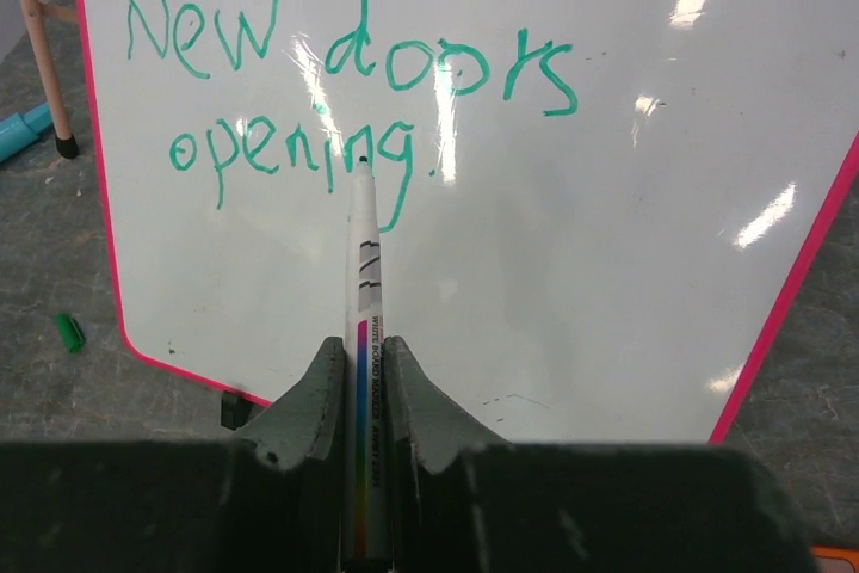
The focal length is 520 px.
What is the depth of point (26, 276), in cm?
50.7
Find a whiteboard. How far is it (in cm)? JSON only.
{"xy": [615, 143], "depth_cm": 23.9}
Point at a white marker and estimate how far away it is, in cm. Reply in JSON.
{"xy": [365, 516], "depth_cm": 9.6}
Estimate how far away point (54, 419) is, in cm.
44.1
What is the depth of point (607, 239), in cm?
25.5
